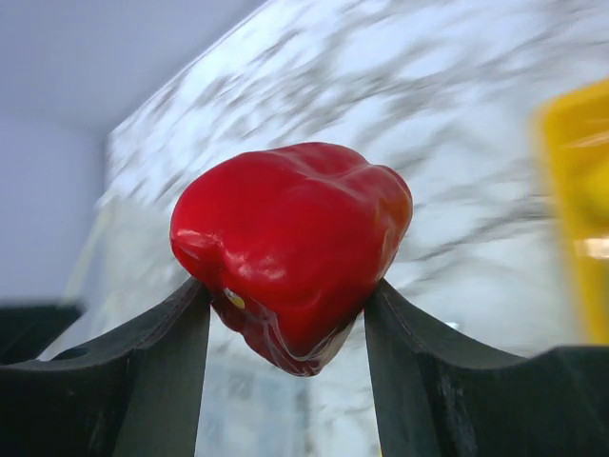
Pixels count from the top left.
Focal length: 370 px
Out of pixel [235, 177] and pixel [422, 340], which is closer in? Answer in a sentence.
Between pixel [422, 340] and pixel [235, 177], the nearer to the camera turns out to be pixel [422, 340].
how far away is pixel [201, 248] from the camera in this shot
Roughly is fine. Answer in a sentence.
The camera is separated from pixel [201, 248] by 0.11 m.
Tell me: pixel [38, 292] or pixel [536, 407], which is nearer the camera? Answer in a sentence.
The nearer to the camera, of pixel [38, 292] and pixel [536, 407], is pixel [536, 407].
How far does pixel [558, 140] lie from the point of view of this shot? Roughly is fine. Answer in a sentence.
The camera sees pixel [558, 140] at a depth of 0.25 m.
